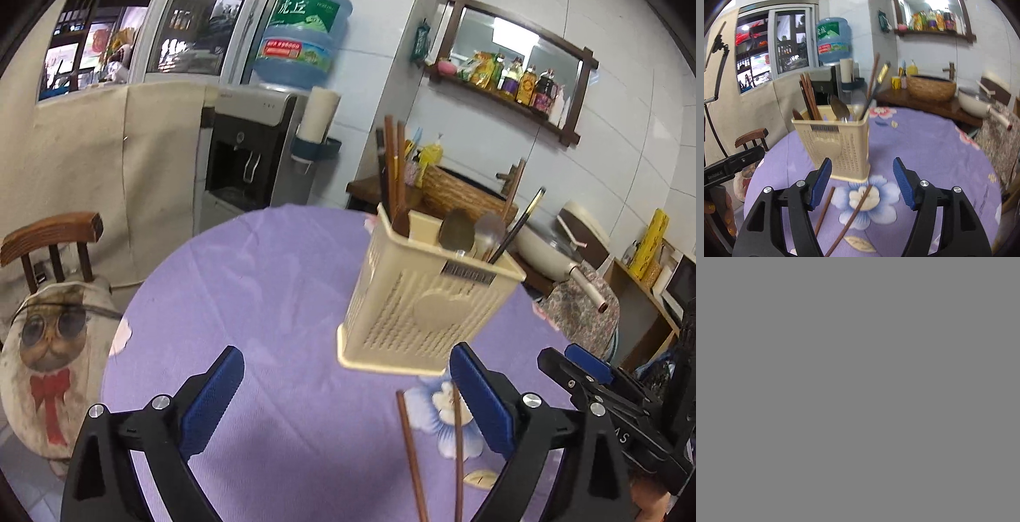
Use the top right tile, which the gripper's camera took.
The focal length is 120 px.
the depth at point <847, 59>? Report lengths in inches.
28.2

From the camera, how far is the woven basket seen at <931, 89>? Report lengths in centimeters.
60.8

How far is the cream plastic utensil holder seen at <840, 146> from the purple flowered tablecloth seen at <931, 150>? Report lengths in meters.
0.267

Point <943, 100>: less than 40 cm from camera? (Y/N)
N

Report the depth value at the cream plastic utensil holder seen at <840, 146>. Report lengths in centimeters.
20.6

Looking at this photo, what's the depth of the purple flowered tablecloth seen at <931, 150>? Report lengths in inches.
12.3

